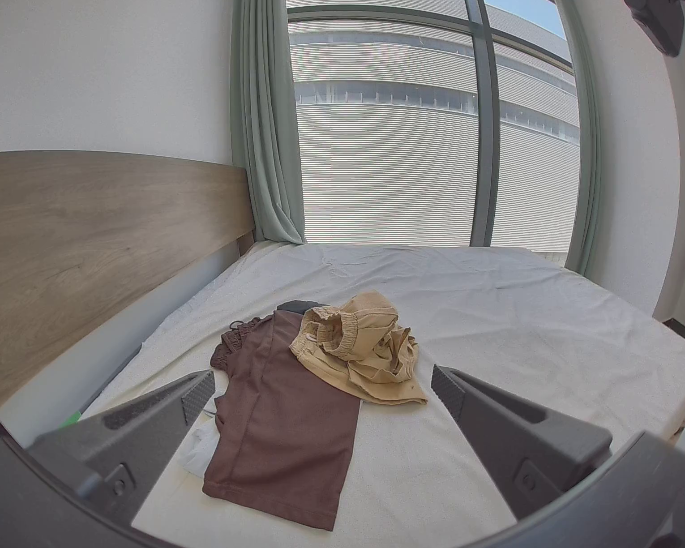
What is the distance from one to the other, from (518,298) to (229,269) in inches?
48.80

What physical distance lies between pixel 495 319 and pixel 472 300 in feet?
0.430

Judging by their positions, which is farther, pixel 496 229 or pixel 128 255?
pixel 496 229

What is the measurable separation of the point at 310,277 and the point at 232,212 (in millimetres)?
577

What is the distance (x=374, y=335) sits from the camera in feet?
1.443

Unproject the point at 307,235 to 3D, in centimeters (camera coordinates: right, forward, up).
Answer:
(-23.2, 151.1, 25.7)

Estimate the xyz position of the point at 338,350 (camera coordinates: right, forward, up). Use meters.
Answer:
(-0.006, 0.421, -0.142)

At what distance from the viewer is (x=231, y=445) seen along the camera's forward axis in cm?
26.2

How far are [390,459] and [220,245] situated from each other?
1005 millimetres

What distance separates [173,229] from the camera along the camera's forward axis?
2.076 feet

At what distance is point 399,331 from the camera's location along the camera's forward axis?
50.6cm

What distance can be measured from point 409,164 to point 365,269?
2.867 feet

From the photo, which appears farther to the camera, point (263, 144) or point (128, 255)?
point (263, 144)

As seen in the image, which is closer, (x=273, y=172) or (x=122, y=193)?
(x=122, y=193)

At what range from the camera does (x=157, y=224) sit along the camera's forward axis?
55.2 cm

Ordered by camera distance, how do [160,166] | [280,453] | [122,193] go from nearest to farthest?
[280,453]
[122,193]
[160,166]

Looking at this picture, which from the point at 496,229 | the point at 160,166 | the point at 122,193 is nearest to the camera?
the point at 122,193

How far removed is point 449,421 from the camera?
36.1 centimetres

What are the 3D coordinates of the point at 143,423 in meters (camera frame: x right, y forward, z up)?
(-0.053, 0.044, -0.043)

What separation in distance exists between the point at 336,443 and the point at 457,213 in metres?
1.675

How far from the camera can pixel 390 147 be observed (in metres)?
1.376

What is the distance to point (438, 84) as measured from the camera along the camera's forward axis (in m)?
1.240

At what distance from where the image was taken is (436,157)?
1426 millimetres
